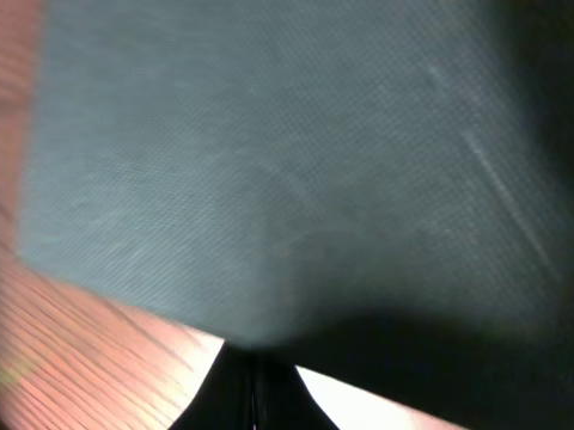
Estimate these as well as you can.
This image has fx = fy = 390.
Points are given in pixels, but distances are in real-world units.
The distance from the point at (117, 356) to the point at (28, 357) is 6.5 cm.
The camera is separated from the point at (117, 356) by 18.1 cm.
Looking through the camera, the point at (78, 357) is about 18.9 cm away.
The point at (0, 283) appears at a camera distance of 20.5 cm.
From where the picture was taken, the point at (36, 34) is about 18.9 cm away.
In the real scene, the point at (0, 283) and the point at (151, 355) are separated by 10.8 cm, point to point.
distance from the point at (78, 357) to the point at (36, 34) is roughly 17.0 cm
